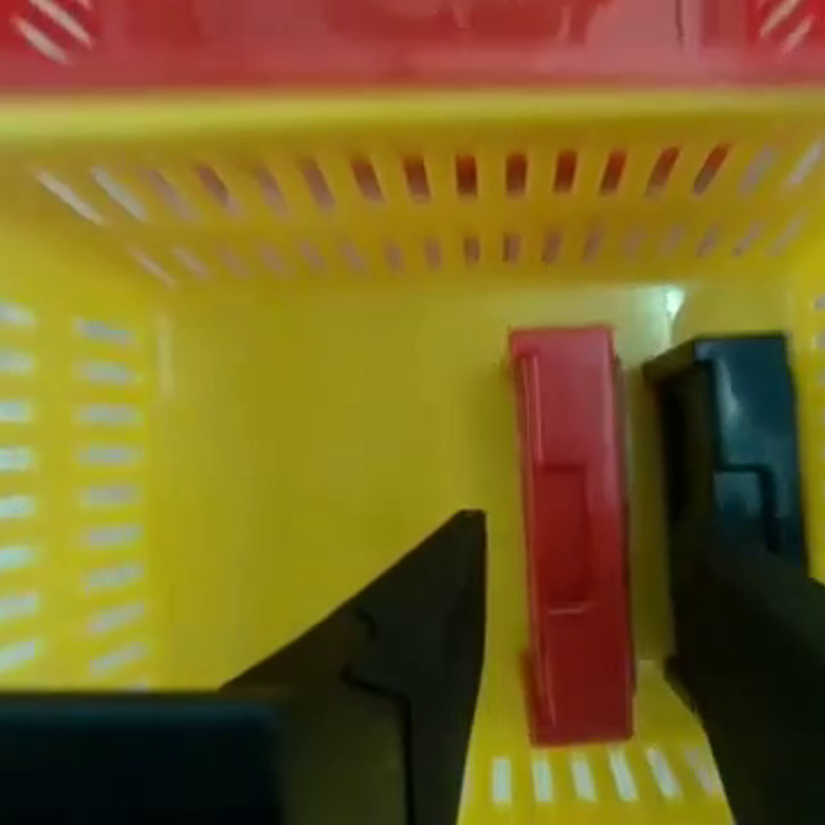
Q: I'm trying to aim at the yellow basket @ (79, 480) — tell me the sideways and up/down shift.
A: Slide 8.1 cm to the left and 0.4 cm up.
Q: In the approach direction, what's the distance between the fingertips and the yellow basket @ (79, 480)?
A: Around 1.4 cm to go.
